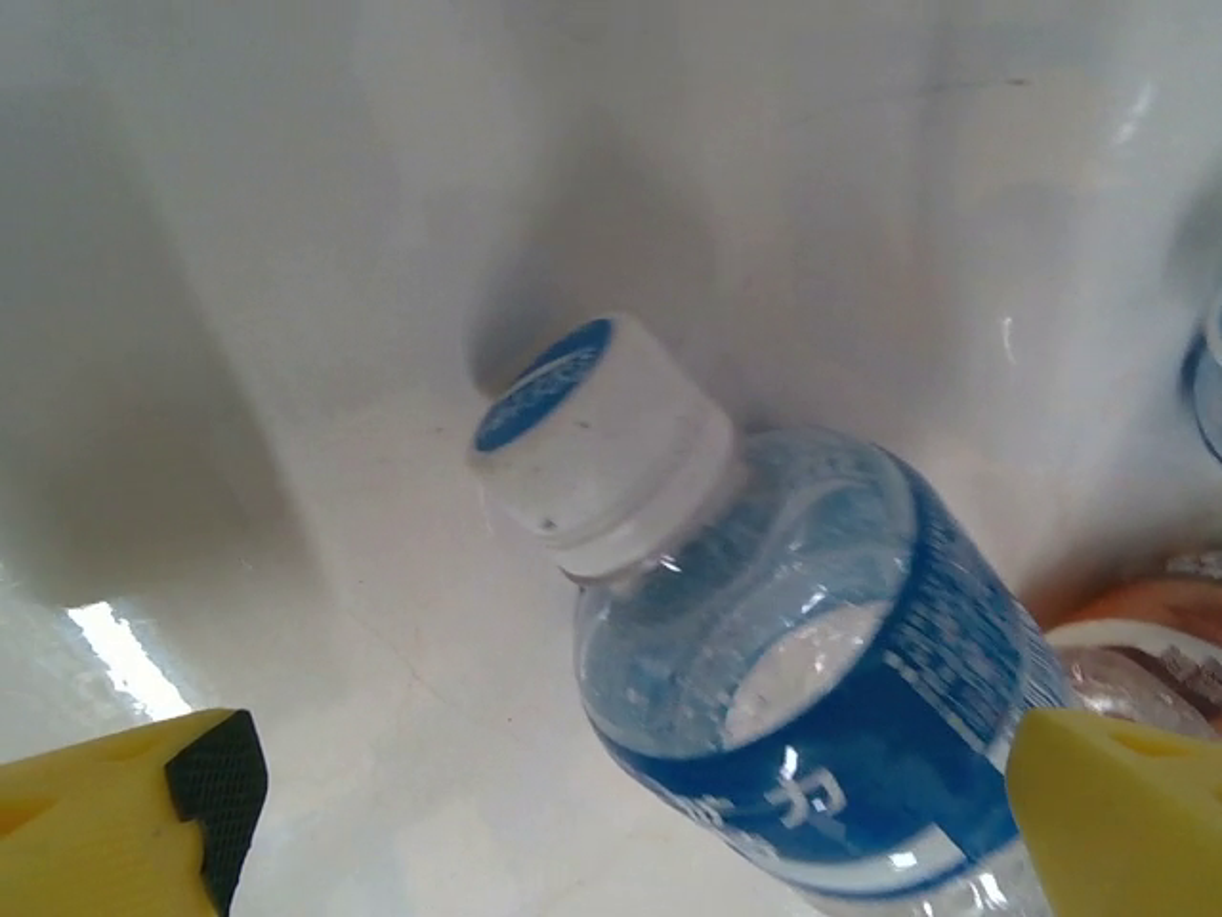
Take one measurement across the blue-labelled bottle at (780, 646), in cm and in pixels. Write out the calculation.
Actual size ~ 5.8 cm
Opposite edges: (671, 804), (908, 464)
Apparent size = sqrt((908 - 671)**2 + (804 - 464)**2) = 414 px
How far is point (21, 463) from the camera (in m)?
0.09
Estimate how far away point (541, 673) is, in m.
0.14
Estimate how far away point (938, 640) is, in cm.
9.4
